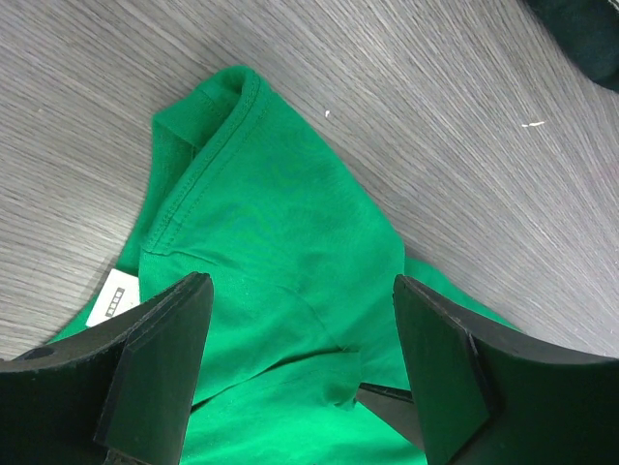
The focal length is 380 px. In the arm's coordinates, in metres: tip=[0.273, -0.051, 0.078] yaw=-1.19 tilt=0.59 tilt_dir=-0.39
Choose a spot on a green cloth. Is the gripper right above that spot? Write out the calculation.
Green cloth: at (252, 205)
Going straight down, the gripper lands at: (261, 231)
Error right in the picture: about -0.004 m
Error up in the picture: about 0.014 m
Picture right, in the arm's axes = (cos(yaw), sin(yaw)) = (cos(-1.19), sin(-1.19)) = (0.372, -0.928)
Picture up, in the arm's axes = (-sin(yaw), cos(yaw)) = (0.928, 0.372)
Move = error right * picture right + error up * picture up = -0.004 * (0.372, -0.928) + 0.014 * (0.928, 0.372) = (0.012, 0.009) m
Goal = tip + move = (0.273, -0.051) + (0.012, 0.009) = (0.285, -0.042) m
Distance to move = sqrt(0.012^2 + 0.009^2) = 0.015 m
Lined up (within 0.02 m)? 0.015 < 0.02, so yes
